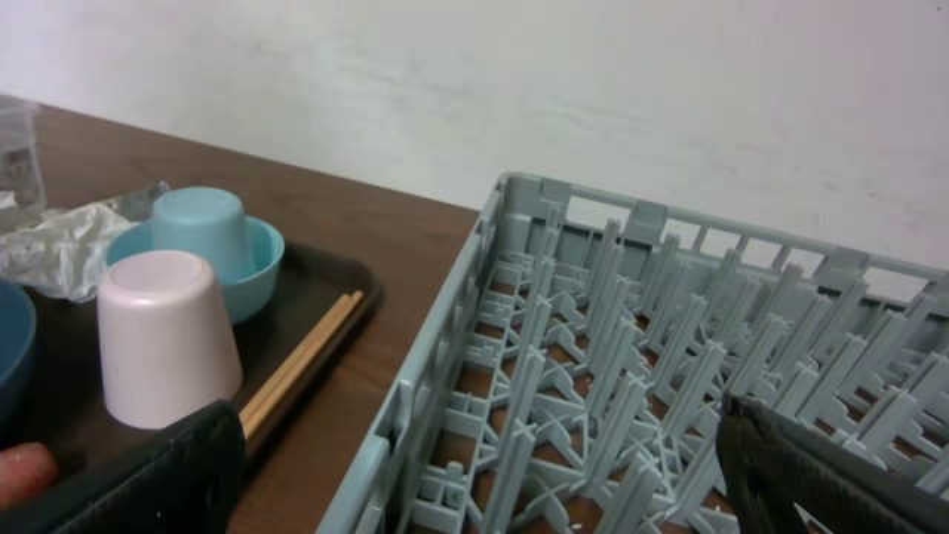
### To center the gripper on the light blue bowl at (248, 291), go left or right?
left

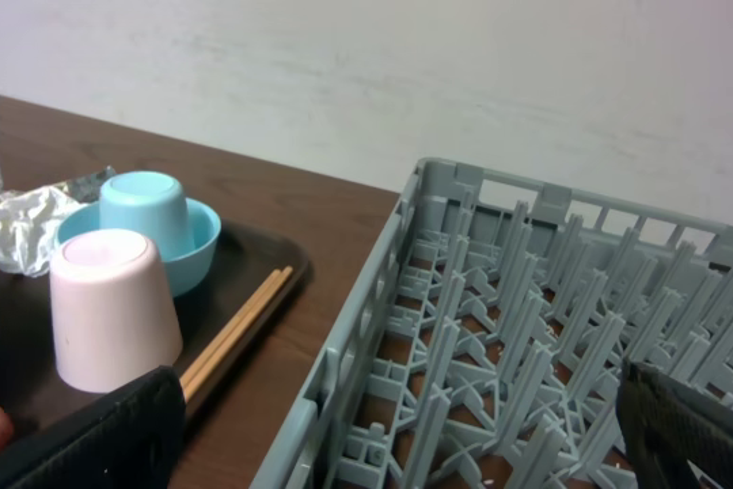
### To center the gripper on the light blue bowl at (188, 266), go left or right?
left

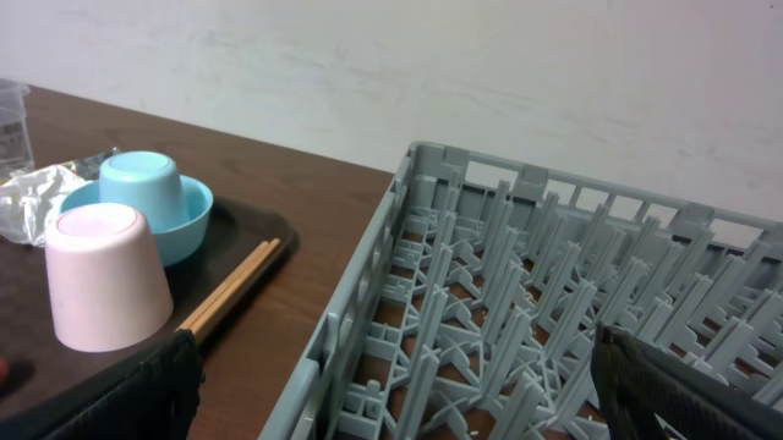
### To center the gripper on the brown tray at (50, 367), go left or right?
left

